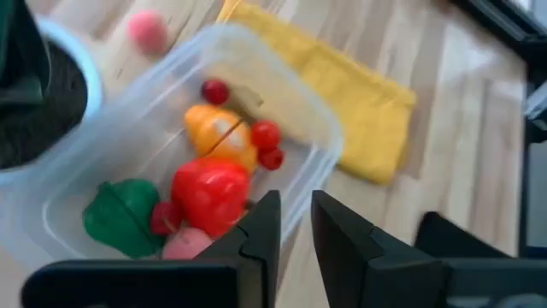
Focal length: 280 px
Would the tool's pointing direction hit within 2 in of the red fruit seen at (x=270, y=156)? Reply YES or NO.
YES.
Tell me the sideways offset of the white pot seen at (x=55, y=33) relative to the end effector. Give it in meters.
Approximately 0.134 m to the left.
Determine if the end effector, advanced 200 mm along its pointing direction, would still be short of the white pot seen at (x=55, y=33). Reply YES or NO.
NO.
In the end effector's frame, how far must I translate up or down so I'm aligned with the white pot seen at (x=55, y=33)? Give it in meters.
For the arm to point straight at the white pot seen at (x=55, y=33), its up/down shift in the tool frame is 0.068 m up.
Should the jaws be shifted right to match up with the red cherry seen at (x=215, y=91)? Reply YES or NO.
NO.
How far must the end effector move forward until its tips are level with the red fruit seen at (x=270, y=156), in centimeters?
The red fruit seen at (x=270, y=156) is 12.8 cm ahead.
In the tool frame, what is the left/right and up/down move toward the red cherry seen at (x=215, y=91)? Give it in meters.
Aligning the claw with the red cherry seen at (x=215, y=91) in the gripper frame takes 0.060 m to the left and 0.028 m up.
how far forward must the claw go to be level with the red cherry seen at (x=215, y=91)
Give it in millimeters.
136 mm along the approach axis.
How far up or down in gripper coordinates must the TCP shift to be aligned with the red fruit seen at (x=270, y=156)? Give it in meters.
The up/down move of the end effector in its own frame that lines it up with the red fruit seen at (x=270, y=156) is 0.027 m down.
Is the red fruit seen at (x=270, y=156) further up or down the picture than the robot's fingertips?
The red fruit seen at (x=270, y=156) is further up in the picture.
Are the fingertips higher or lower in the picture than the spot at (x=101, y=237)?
The fingertips are higher in the picture.
